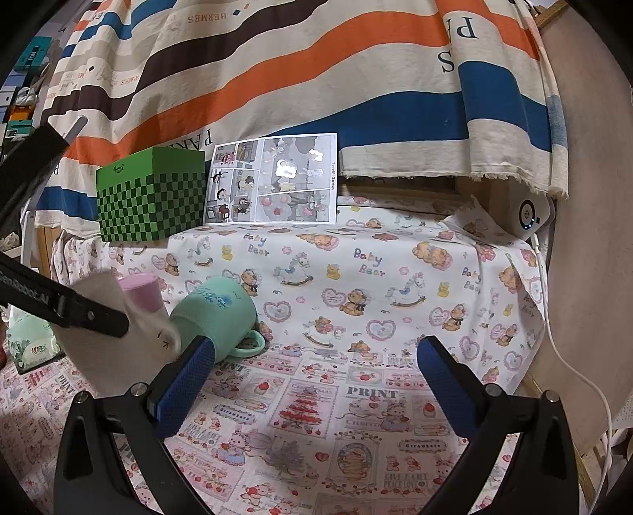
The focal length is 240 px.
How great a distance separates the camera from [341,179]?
368mm

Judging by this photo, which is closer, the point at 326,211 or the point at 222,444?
the point at 222,444

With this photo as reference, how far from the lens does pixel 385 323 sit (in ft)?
0.93

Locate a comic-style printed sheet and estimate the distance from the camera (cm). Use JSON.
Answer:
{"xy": [273, 180], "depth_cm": 37.0}

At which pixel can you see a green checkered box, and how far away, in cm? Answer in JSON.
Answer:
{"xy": [152, 194], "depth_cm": 26.5}

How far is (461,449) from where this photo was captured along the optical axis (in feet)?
0.46

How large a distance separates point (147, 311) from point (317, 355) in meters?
0.22

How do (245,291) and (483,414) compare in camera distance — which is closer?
(483,414)

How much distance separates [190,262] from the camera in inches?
12.08

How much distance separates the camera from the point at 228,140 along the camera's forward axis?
0.39 meters

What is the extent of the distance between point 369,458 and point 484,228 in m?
0.34

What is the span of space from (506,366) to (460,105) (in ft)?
1.21

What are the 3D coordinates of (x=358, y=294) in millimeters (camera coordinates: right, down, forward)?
(48, 31, 276)

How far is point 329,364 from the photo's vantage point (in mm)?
280

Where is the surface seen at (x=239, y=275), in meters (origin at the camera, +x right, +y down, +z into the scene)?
(-0.096, 0.011, 0.296)

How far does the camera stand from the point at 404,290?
26.1cm

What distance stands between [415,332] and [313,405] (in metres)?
0.15

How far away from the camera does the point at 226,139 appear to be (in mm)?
388

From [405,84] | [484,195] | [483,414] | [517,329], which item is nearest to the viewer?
[483,414]
